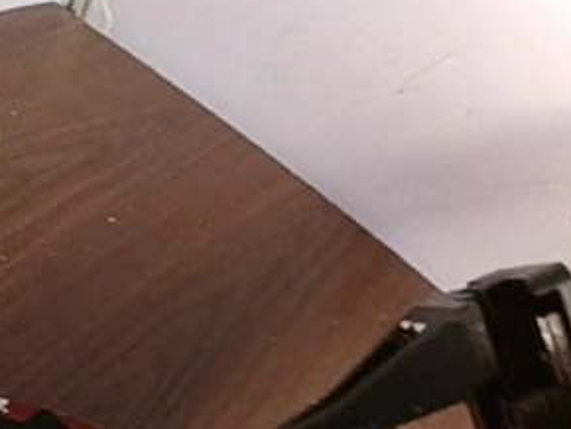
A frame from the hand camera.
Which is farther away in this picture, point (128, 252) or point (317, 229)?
I'd go with point (317, 229).
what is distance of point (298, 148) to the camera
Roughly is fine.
Point (298, 148) sits about 78 centimetres away.
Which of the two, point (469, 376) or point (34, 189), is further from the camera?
Point (34, 189), I'd say.
